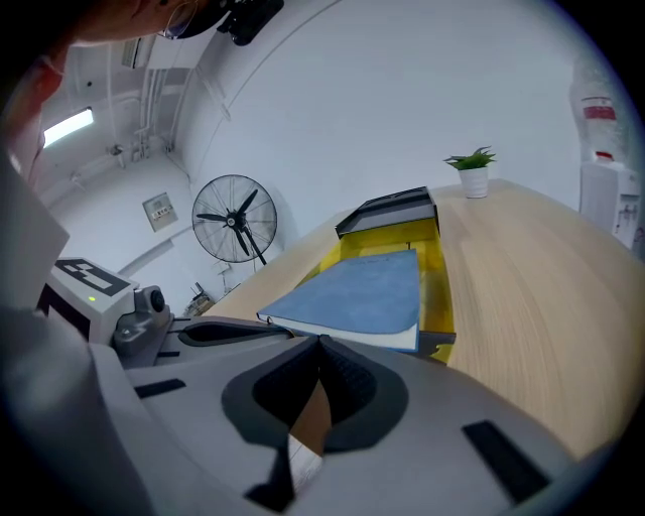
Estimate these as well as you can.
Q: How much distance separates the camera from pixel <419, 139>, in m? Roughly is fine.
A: 0.56 m
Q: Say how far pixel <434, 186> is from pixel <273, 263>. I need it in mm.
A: 880 mm
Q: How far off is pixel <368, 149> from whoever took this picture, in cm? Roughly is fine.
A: 72 cm
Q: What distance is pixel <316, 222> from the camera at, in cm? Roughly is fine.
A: 118 cm
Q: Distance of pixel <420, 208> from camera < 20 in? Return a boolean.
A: true
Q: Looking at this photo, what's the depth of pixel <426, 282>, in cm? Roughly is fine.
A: 18 cm
